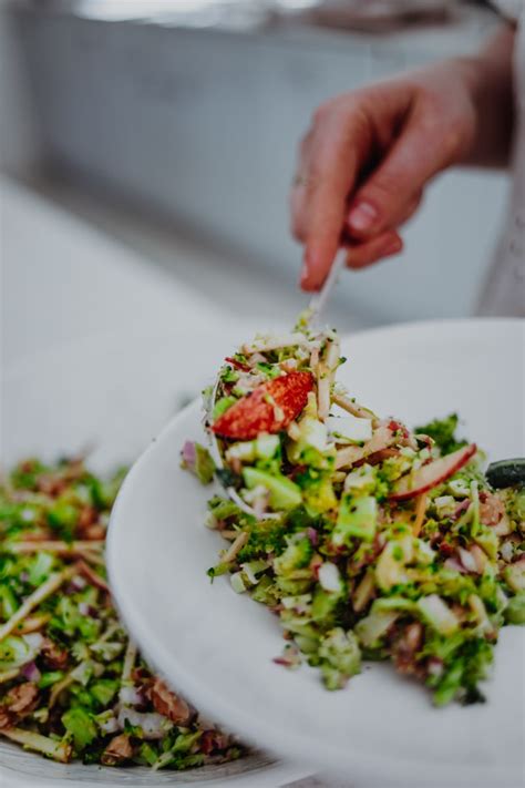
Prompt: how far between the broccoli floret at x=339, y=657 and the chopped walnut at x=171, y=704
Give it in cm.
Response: 8.9 cm

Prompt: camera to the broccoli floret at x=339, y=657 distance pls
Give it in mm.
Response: 343 mm

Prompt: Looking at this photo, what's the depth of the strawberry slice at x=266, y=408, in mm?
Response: 354 mm

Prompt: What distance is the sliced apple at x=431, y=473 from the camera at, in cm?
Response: 35.9 cm

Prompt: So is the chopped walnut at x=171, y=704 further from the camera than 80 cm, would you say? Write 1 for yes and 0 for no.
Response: 0

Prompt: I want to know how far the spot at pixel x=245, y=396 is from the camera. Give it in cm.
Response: 35.8 cm

